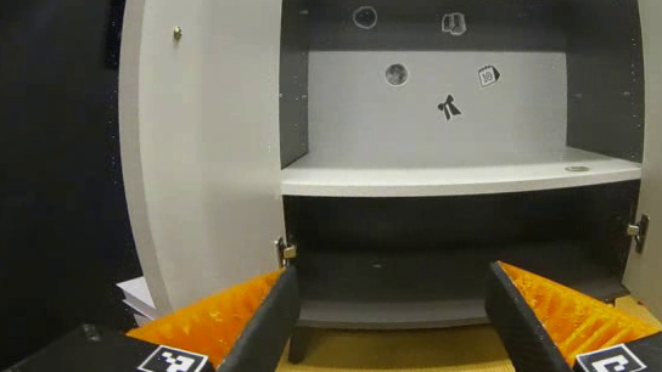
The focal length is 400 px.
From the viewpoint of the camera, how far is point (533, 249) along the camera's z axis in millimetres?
612

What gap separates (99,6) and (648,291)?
1236 millimetres

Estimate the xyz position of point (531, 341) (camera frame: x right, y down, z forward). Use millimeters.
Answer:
(57, 58, 101)

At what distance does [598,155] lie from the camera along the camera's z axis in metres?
0.512

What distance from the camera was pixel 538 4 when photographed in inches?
21.72

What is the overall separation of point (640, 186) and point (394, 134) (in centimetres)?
41.5

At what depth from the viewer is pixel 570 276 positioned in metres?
0.489

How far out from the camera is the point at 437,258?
0.635m

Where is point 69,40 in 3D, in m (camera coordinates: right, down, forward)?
(-0.621, -0.319, 0.692)

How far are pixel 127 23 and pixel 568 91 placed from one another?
689 millimetres

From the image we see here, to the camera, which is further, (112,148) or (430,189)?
(112,148)

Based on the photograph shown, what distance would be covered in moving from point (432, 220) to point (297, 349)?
351 millimetres

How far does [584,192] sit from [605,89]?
0.639 feet

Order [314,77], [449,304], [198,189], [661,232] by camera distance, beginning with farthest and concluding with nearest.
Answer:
[314,77]
[449,304]
[661,232]
[198,189]

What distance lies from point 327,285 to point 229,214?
305mm

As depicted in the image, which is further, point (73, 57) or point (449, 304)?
point (73, 57)

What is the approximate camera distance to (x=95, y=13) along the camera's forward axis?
744 mm

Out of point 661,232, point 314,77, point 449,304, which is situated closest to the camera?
point 661,232

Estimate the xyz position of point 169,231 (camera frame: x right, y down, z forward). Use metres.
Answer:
(-0.094, 0.034, 0.214)

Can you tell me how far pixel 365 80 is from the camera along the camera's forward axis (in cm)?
64.0

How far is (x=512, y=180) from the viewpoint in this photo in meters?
0.394

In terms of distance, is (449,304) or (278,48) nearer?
(278,48)

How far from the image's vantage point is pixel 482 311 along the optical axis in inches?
17.74
